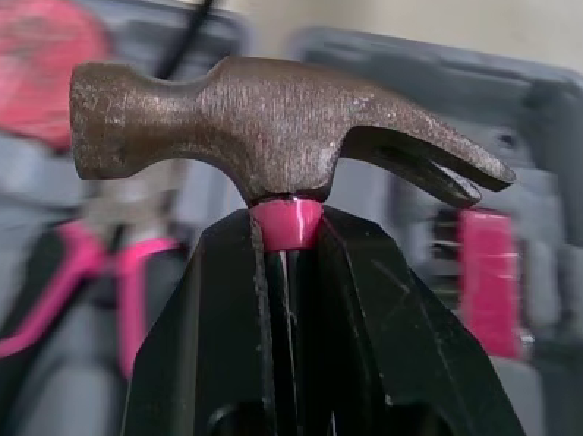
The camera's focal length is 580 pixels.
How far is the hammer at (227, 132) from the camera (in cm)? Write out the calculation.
Real size ≈ 6.3 cm
Edge pixels: (72, 132), (457, 132)
Size in the image = 457 - 72 = 385 px
Distance = focal length · real size / size in the image = 580 · 6.3 / 385 = 9.5 cm
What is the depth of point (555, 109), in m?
0.209
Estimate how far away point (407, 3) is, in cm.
24.8
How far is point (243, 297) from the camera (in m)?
0.070
